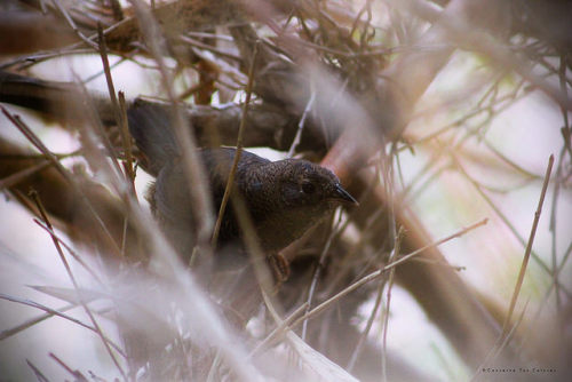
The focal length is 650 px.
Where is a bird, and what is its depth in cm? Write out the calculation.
Pixel: (255, 182)
Edges: (143, 161), (356, 203)
Size in pixels = √((356 - 143)² + (203 - 161)²) = 217 px
Real size ≈ 10.9 cm
Depth = focal length · real size / size in pixels = 650 · 10.9 / 217 = 32.6 cm
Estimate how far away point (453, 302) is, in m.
0.36
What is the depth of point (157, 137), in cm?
36.9
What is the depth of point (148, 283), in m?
0.26
